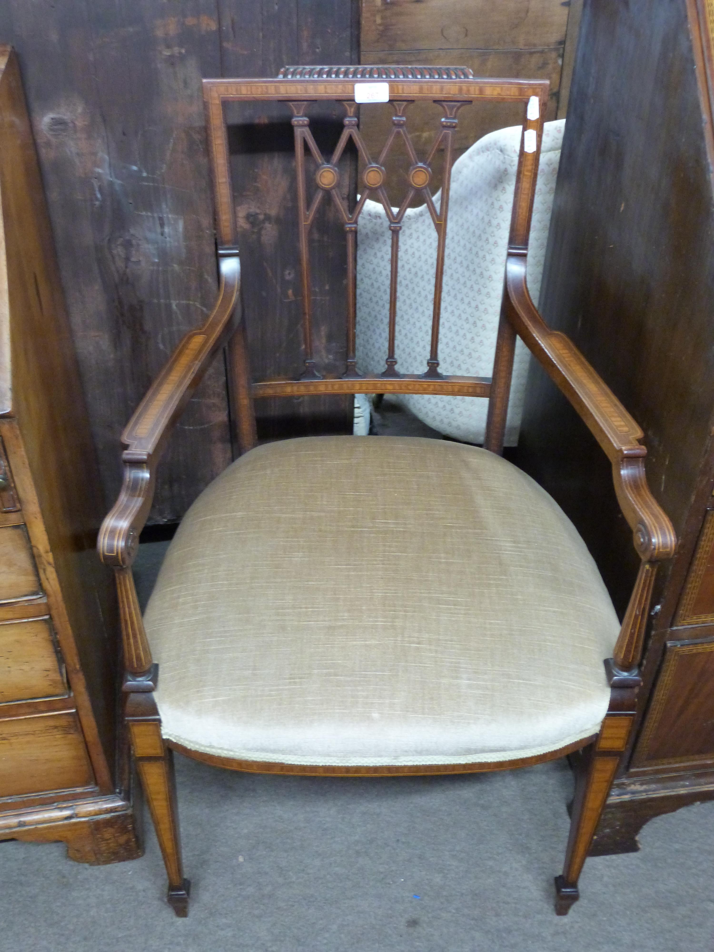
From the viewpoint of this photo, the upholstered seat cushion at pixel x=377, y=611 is 54.4 inches away.
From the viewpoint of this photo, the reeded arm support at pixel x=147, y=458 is 51.3 inches away.
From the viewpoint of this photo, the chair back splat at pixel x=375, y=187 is 62.4 inches away.
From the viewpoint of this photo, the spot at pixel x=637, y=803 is 65.8 inches away.
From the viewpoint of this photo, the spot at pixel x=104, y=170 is 67.7 inches away.
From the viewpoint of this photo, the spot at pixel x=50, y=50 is 63.8 inches away.
